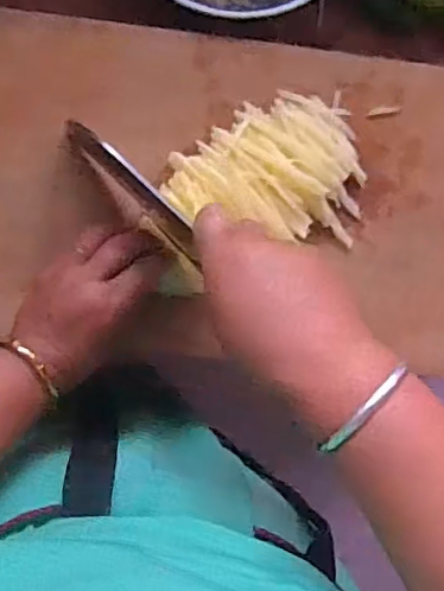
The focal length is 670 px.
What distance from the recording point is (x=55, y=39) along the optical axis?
1.583ft

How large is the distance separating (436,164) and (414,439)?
0.979 ft

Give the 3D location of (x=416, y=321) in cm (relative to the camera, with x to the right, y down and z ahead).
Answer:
(14.7, 2.2, 54.7)

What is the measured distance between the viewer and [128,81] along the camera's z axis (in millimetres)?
495

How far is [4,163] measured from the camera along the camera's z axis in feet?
1.558

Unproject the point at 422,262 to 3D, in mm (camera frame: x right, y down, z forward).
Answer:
(148, -22, 538)

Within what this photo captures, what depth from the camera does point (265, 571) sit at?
12.16 inches

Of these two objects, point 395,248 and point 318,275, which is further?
point 395,248

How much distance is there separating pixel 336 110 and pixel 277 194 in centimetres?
8.1

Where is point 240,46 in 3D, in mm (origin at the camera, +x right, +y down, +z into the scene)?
(10, -180, 511)

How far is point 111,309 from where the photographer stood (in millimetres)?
435

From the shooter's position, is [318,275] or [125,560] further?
[318,275]

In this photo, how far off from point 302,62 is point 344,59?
38 mm

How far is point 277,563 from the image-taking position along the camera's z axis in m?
0.339

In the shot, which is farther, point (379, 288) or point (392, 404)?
point (379, 288)

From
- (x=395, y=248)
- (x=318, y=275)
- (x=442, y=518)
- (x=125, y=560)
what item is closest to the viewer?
(x=125, y=560)

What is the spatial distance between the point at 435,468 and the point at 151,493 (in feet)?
0.571

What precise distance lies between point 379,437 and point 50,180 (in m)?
0.299

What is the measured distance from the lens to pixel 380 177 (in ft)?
1.744

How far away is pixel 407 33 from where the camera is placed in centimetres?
59.9

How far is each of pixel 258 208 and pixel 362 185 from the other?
3.54 inches

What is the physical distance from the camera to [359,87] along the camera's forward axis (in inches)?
21.33

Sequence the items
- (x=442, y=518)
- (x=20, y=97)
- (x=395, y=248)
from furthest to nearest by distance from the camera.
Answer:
(x=395, y=248) > (x=20, y=97) > (x=442, y=518)
